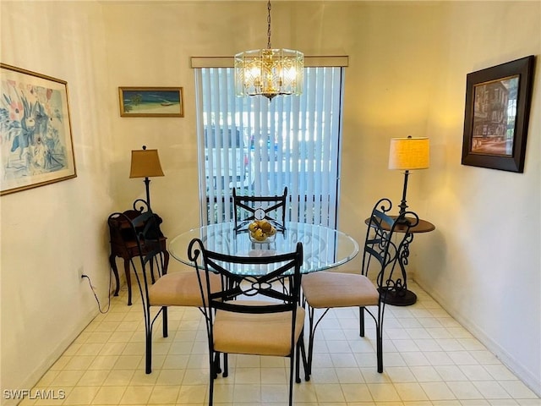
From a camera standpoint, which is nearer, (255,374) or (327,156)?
(255,374)

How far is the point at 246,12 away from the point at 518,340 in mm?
3240

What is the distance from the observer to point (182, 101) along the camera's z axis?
325 cm

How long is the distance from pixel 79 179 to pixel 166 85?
1168mm

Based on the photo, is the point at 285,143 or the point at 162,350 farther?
the point at 285,143

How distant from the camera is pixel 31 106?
211 centimetres

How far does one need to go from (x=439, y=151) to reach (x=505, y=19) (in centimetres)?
113

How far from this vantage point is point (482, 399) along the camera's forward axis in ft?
6.46

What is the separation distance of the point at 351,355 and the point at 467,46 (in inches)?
97.3

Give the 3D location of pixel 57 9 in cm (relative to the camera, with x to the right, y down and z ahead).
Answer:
(-146, -132, 239)

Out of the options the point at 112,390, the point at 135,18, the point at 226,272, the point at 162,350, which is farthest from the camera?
the point at 135,18

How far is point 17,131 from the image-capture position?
198 cm

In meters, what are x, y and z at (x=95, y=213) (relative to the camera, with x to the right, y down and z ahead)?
(-1.48, 0.09, 2.95)

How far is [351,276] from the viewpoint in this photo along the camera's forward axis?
96.2 inches

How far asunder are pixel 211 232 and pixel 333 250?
953mm

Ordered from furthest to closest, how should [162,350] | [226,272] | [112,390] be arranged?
[162,350] → [112,390] → [226,272]

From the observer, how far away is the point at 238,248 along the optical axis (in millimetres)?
2303

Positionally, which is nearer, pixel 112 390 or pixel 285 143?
pixel 112 390

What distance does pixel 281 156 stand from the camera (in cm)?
340

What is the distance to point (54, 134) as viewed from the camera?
7.70ft

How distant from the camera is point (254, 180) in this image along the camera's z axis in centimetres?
344

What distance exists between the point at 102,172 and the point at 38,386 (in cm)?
171

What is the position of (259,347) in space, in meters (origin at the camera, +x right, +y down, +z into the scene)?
(-0.06, 0.71, 1.73)
